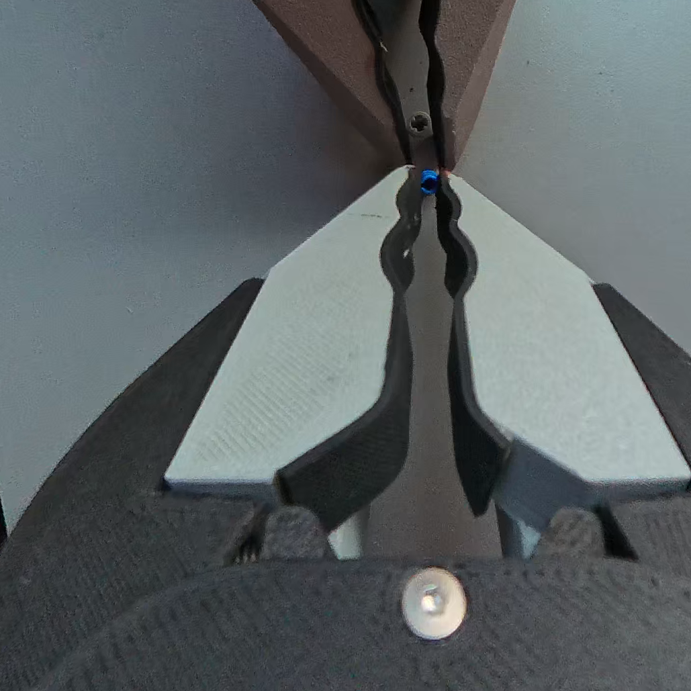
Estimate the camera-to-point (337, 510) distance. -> 7.7cm.
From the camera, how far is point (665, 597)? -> 5.2cm.
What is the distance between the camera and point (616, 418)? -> 7.1cm.
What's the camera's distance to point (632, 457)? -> 6.7cm.
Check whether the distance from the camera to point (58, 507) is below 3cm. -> No.
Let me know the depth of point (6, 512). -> 20.4cm.
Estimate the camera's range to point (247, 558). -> 6.8cm.
